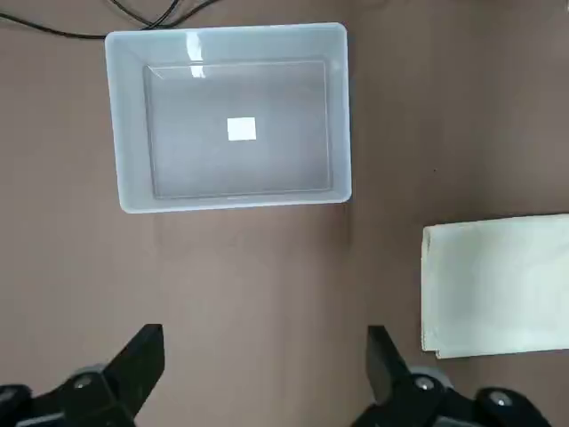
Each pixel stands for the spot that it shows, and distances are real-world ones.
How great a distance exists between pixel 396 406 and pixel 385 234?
1.728 feet

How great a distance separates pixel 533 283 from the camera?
0.590m

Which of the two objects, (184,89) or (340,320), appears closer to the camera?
(184,89)

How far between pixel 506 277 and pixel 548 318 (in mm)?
109

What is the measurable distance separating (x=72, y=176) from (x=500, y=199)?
724 mm

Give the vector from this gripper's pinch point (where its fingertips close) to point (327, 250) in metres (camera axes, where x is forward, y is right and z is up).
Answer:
(0.434, 0.079, -0.004)

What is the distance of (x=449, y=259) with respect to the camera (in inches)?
22.93

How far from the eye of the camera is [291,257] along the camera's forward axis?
1.935ft

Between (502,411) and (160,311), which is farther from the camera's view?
(160,311)

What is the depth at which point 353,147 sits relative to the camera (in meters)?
0.573

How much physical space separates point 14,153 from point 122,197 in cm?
24.2

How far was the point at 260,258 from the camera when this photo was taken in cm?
58.9

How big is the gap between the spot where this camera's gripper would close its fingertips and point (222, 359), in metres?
0.502

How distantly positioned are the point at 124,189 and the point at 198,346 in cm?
29.9

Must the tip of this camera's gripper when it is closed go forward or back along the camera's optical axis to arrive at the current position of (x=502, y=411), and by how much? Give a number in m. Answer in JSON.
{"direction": "back", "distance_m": 0.072}

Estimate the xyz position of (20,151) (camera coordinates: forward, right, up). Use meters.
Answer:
(0.561, -0.435, 0.110)

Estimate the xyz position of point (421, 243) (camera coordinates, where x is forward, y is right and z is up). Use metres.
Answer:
(0.591, 0.233, -0.043)

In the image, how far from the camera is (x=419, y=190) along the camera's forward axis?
58.3cm

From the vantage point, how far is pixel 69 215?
1.882 feet

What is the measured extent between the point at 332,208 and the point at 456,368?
36.9cm

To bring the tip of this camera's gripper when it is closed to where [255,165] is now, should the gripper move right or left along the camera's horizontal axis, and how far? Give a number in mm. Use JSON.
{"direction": "left", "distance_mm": 42}

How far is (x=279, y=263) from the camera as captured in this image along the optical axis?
1.937 feet

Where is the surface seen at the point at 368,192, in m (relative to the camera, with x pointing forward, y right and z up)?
(0.582, 0.139, 0.044)

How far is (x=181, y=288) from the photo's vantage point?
0.591m
